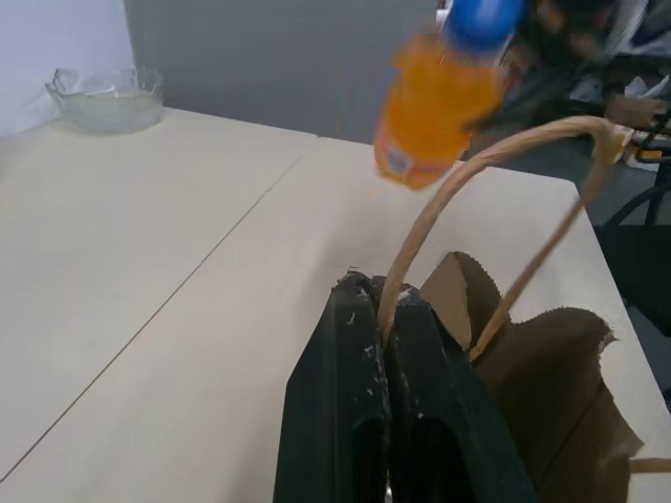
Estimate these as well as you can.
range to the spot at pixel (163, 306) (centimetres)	34.8
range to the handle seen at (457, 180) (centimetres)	7.4
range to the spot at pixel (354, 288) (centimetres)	7.9
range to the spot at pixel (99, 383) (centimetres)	28.4
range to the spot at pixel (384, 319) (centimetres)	7.0
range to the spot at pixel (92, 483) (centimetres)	23.3
